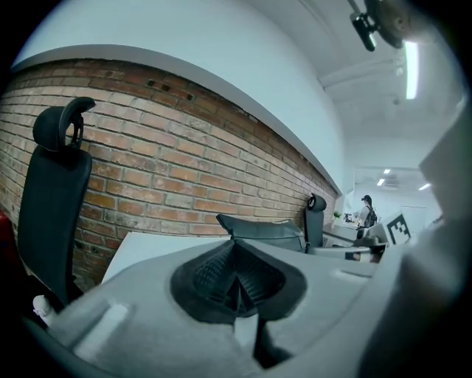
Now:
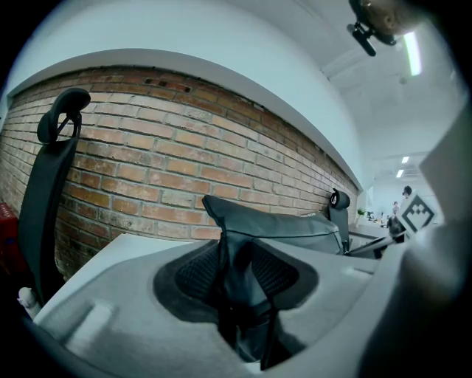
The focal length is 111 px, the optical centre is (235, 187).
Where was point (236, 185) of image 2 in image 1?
[228, 190]
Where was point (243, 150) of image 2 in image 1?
[236, 159]
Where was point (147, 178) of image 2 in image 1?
[152, 183]
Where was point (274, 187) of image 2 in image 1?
[259, 192]
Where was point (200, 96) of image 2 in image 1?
[202, 105]
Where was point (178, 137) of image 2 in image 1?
[180, 146]
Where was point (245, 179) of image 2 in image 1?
[236, 184]
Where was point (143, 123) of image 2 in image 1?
[147, 130]
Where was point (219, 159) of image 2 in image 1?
[215, 168]
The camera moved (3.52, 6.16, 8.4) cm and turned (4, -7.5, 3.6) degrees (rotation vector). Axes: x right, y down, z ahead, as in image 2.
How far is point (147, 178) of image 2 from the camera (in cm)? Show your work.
Match in image 1: (152, 183)
Lens distortion: too large to triangulate
Depth ≈ 32.9 cm
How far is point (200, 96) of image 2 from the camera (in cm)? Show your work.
Match in image 1: (202, 105)
Lens distortion: too large to triangulate
Depth ≈ 40.0 cm
